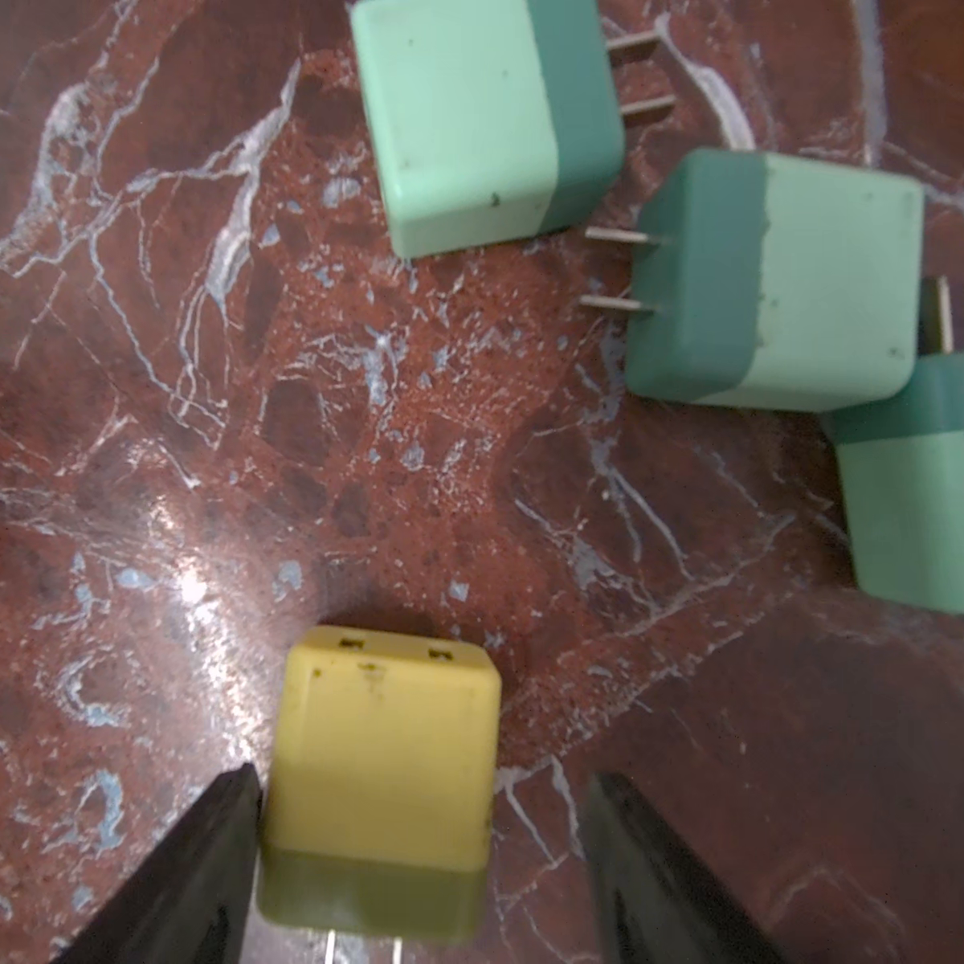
fingertip-to-yellow plug at (383, 734) lateral offset (mm; positive means right) = -7
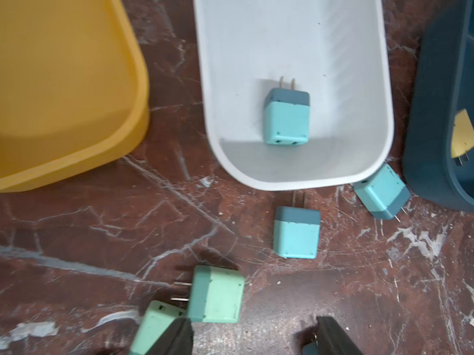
fingertip-to-yellow plastic box at (36, 88) lateral offset (mm; use signs: + is right) = -182
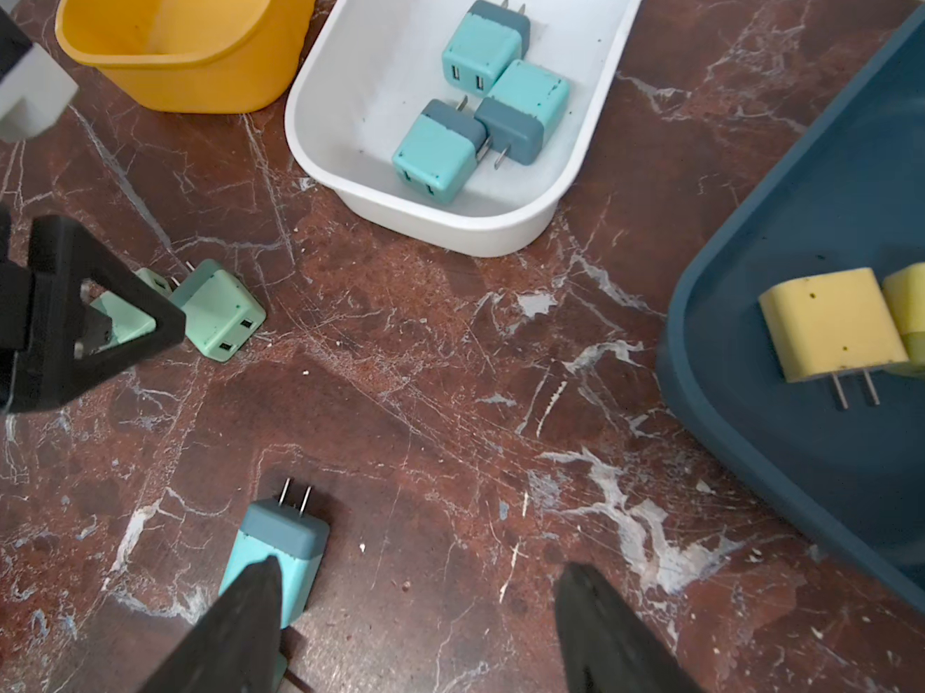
fingertip-to-dark blue bin at (922, 547) lateral offset (mm; use signs: + is right) = 220
